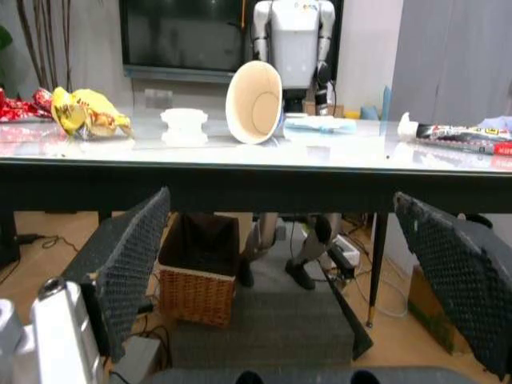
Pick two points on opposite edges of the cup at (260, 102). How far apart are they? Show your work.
Physical size ≈ 8.4 cm
Endpoints: (226, 102), (282, 102)
Apparent size = 282 - 226 = 56 px
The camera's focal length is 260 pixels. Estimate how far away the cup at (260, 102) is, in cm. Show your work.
Depth = focal length * physical size / apparent size = 260 * 8.4 / 56 = 39.0 cm
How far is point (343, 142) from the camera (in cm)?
45.3
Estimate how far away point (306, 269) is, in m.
1.460
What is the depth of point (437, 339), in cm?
123.7
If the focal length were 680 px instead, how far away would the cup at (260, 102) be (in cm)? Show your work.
Depth = focal length * physical size / apparent size = 680 * 8.4 / 56 = 102.0 cm
